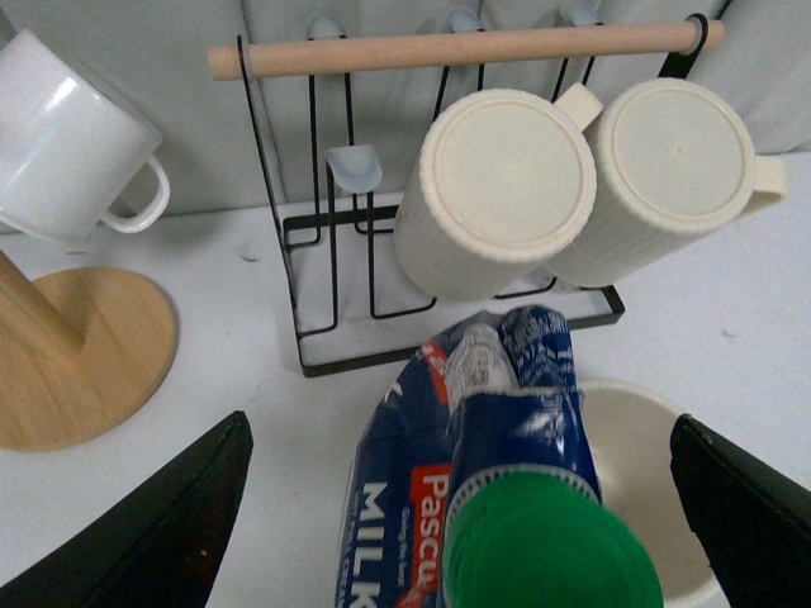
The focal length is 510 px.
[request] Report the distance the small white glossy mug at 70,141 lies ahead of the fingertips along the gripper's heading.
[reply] 14.1 cm.
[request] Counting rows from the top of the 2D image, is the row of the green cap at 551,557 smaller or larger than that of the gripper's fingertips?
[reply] Larger.
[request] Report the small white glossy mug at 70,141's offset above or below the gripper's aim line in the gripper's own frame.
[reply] Up: 2.6 cm.
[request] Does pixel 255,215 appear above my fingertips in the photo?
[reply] Yes.
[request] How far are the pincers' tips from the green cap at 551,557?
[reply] 3.4 cm.
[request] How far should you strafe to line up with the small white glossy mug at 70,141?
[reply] Left: 15.0 cm.
